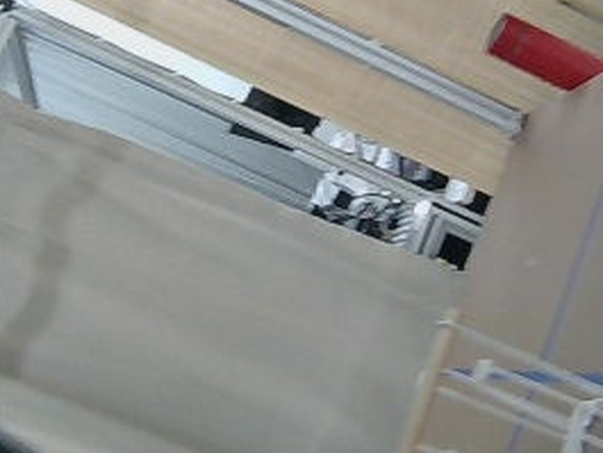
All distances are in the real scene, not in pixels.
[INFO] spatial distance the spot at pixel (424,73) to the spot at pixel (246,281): 0.68m
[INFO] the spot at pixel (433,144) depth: 2.01m
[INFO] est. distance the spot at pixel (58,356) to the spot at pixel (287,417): 0.44m
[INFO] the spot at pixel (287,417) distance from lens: 2.00m
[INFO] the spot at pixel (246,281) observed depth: 2.02m
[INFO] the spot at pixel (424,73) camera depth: 1.50m
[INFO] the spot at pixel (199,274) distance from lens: 2.01m
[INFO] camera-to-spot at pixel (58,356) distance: 1.93m
